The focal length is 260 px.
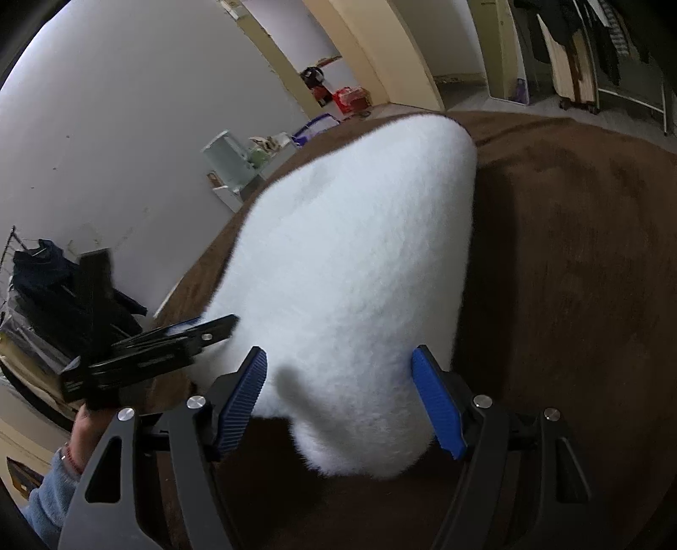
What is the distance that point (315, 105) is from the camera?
1.450m

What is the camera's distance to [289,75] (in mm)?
1240

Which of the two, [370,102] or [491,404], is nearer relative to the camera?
[491,404]

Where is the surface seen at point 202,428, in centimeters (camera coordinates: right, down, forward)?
(-4.2, 4.6, 6.3)

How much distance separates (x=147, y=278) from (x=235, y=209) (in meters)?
0.612

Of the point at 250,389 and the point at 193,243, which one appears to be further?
the point at 193,243

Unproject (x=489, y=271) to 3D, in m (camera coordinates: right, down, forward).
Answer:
(0.115, -0.008, 0.171)

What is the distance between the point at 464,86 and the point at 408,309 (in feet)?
7.355

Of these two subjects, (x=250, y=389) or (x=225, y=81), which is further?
(x=225, y=81)

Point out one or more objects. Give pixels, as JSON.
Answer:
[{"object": "garment", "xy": [350, 275]}]

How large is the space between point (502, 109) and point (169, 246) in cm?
202.2

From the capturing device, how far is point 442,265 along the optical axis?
0.140 meters

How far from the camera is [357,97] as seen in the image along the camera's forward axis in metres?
2.021

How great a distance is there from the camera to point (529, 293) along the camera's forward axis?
0.476 feet

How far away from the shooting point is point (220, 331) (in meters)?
0.193

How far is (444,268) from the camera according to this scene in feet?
0.459

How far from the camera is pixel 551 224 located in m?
0.160

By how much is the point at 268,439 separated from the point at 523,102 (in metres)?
1.886
